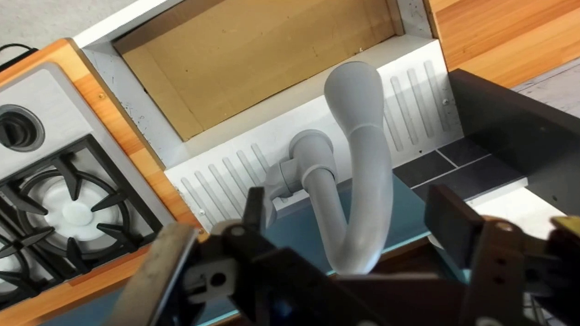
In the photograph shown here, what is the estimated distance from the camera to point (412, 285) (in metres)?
0.093

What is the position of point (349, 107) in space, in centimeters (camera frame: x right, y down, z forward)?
(3.4, -3.1, 19.0)

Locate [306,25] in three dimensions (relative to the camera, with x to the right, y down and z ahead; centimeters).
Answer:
(2.1, -17.3, 42.4)

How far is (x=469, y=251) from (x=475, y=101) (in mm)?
241

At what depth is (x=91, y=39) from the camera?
1.103ft

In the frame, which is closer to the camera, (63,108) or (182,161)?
(63,108)

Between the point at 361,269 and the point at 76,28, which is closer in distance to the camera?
the point at 361,269

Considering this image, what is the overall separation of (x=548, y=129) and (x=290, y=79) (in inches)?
11.70

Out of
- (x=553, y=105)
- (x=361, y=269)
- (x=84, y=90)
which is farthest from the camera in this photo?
(x=84, y=90)

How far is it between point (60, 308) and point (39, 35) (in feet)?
2.264

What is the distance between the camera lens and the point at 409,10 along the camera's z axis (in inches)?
14.63

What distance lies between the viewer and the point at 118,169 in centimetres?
36.4

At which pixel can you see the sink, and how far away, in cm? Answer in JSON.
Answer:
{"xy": [255, 57], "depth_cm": 43.6}

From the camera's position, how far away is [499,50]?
334mm

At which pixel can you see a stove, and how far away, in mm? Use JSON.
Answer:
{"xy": [75, 213], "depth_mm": 368}

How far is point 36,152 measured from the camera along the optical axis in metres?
0.345

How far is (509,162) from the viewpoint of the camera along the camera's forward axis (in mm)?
313

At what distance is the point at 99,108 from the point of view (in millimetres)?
353

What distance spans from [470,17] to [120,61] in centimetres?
38.5
